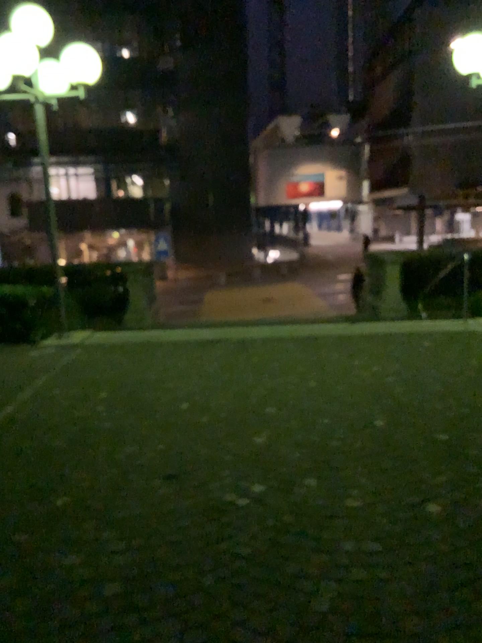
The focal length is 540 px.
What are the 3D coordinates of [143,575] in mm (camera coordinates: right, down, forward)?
(-430, 1157, 2420)

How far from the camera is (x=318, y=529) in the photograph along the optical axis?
271 centimetres

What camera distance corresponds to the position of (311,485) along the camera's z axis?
10.4 feet

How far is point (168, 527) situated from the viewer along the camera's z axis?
2.78m

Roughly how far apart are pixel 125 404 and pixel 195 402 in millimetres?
607

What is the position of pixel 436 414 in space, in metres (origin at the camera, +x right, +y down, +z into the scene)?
(1.52, 0.77, 4.20)

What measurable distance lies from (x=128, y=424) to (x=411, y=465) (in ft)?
6.96

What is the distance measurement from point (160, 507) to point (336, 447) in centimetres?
131

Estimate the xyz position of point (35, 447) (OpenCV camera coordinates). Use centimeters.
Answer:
(-145, 94, 387)

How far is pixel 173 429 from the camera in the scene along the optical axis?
4.12 meters

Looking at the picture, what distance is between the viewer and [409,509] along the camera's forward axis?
9.44ft

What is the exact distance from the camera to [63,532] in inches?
110

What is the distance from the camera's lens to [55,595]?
2320mm

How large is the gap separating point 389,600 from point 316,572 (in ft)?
1.07

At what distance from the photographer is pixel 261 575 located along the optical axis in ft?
7.81

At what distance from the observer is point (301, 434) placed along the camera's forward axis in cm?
394
